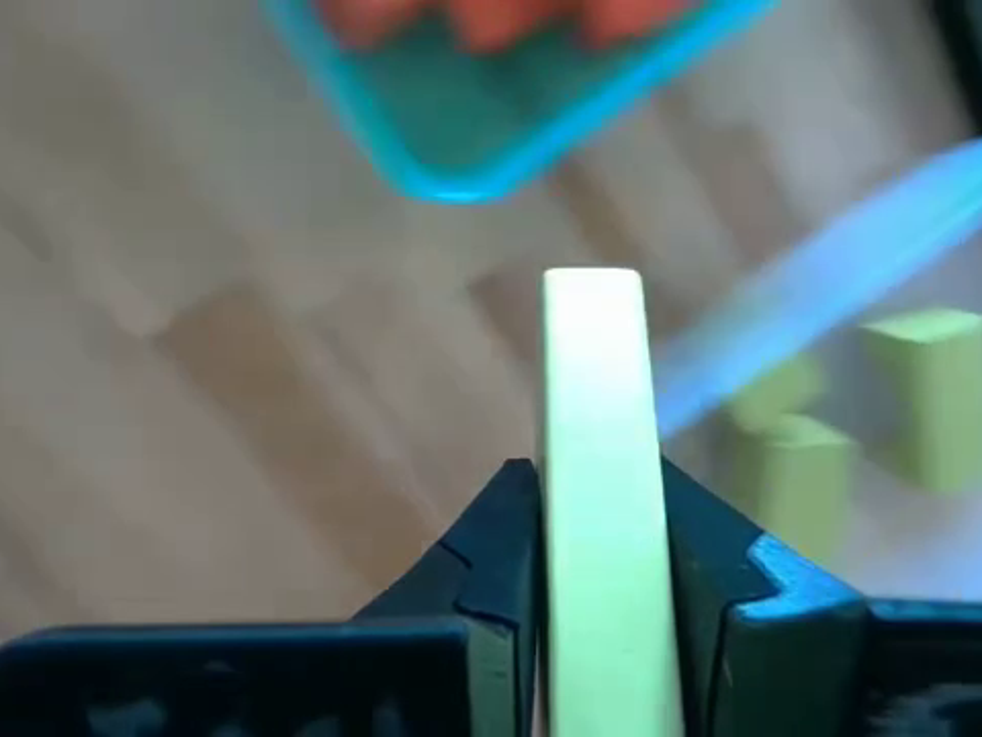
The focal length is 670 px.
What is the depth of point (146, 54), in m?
0.192
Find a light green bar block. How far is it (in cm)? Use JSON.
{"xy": [938, 344], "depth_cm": 22.4}
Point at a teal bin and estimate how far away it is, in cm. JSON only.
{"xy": [465, 121], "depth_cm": 21.1}
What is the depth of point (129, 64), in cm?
19.2
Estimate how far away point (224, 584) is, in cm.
23.5
